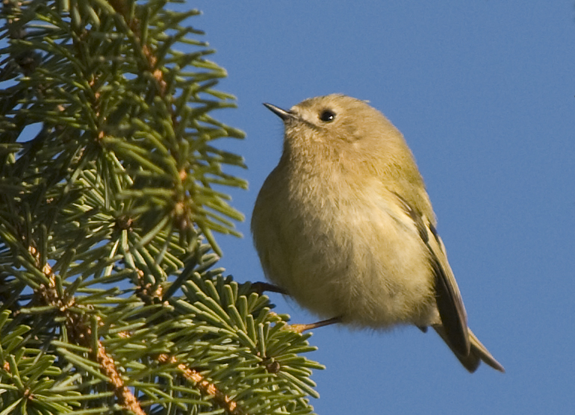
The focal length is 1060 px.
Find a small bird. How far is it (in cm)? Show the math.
Location: (357, 226)
Edges: (274, 105), (471, 372)
Span in pixels = sqrt((471 - 274)**2 + (372 - 105)**2) = 332 px
Actual span ~ 8.1 cm
Depth = focal length * actual span / span in pixels = 1060 * 8.1 / 332 = 25.9 cm
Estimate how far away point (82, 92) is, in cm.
17.1
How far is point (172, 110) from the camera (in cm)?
16.2
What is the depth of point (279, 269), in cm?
25.4
